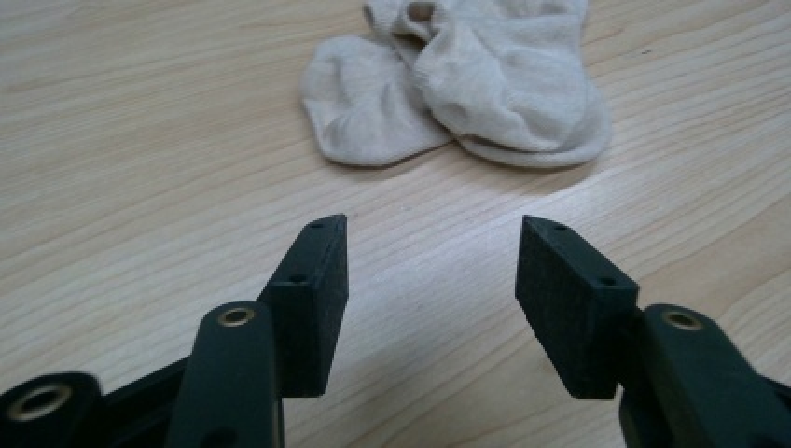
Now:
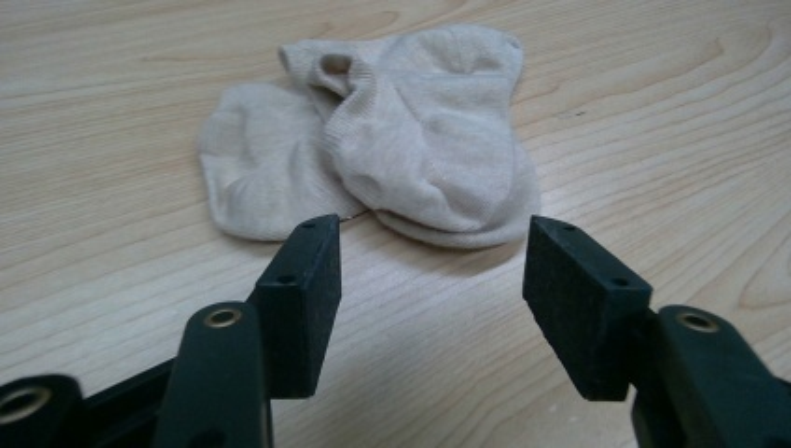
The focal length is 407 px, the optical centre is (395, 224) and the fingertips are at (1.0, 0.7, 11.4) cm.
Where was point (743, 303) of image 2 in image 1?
out of view
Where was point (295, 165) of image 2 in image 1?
[387, 102]
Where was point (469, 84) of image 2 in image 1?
[541, 22]
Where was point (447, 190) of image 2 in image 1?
[527, 115]
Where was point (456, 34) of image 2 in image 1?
out of view
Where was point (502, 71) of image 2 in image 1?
[569, 14]
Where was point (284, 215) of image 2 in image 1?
[381, 143]
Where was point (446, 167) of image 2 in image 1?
[524, 95]
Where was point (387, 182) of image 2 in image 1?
[473, 108]
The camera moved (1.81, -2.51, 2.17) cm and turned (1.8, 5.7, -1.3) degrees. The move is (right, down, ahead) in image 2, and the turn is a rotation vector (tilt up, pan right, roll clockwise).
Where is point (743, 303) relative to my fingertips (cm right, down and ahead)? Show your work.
In image 1: out of view, so can't triangulate
Estimated depth ≈ 15.2 cm
Right of the camera ≈ 13.2 cm
Down from the camera ≈ 3.0 cm
From the fingertips = (right, down, depth) - fingertips = (13.2, 3.0, 15.2) - (1.0, 0.7, 11.4) = (12.2, 2.3, 3.8) cm
Would closing now pinch that exact spot? no
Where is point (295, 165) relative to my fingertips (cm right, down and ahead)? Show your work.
In image 1: (387, 102)
Lens distortion: small
Without the rotation = (387, 102) rotated by (-1.8, -5.7, 1.3) degrees = (349, 114)
Parallax in x = 349 - 295 = 54 px
Pixels from centre = 349 - 395 = -46 px
Depth = (focal length * move right - pixels from centre * move ahead) / parallax = (407 * 1.81 - (-46) * 2.17) / 54 = (736.67 - (-99.82)) / 54 = 836.49 / 54 = 15.5 cm
Right of the camera = (x - centre x) * depth / focal length = (295 - 395) * 15.5 / 407 = -3.8 cm
Down from the camera = (y - centre y) * depth / focal length = (165 - 224) * 15.5 / 407 = -2.2 cm
From the fingertips = (right, down, depth) - fingertips = (-3.8, -2.2, 15.5) - (1.0, 0.7, 11.4) = (-4.8, -2.9, 4.1) cm
Would closing now pinch that exact spot? no
